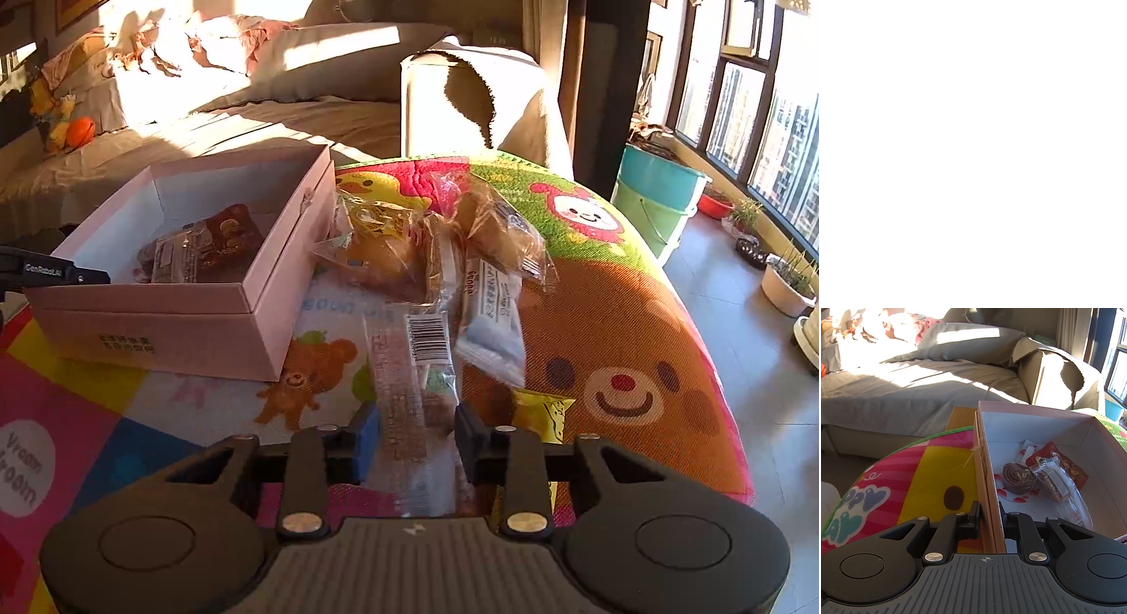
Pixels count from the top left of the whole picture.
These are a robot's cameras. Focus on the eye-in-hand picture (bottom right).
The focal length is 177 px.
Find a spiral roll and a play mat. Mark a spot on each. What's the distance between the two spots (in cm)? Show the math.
Spiral roll: at (1018, 477), depth ≈ 19.8 cm
Play mat: at (928, 477), depth ≈ 19.8 cm
Difference in the image plane ≈ 10.3 cm
Depth difference = 19.8 - 19.8 = 0.0 cm
Distance = sqrt(difference in the image plane^2 + depth difference^2) = sqrt(10.3^2 + 0.0^2) = 10.3 cm
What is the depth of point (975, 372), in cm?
79.1
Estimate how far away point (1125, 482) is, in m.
0.176
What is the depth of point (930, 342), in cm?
92.0
